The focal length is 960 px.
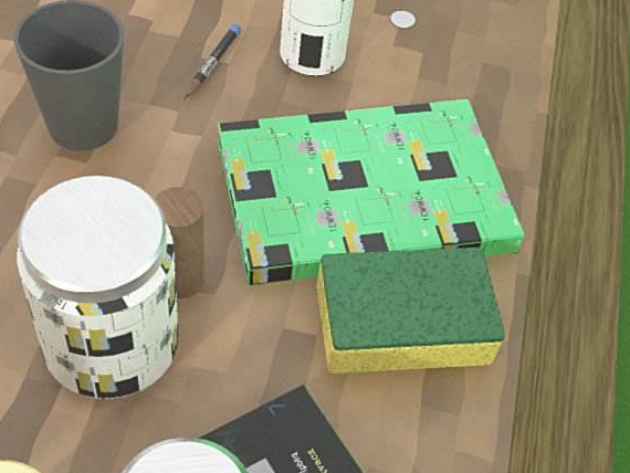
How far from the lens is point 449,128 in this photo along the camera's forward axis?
727mm

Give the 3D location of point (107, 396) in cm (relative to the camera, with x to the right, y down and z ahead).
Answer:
(-12.6, 9.7, 57.8)

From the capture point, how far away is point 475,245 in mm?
668

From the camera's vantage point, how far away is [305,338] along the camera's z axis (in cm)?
62.7

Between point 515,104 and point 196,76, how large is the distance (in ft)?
0.84

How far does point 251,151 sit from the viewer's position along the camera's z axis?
0.69m

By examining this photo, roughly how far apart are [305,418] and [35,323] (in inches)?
6.52

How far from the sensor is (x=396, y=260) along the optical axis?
2.057ft

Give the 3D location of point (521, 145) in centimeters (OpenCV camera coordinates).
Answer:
(15.9, -7.0, 74.9)

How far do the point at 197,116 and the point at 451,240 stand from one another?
0.724 feet

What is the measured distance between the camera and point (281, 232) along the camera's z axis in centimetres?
65.4

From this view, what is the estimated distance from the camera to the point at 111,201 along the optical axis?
1.733 feet

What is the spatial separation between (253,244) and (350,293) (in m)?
0.08

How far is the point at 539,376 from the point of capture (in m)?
1.33

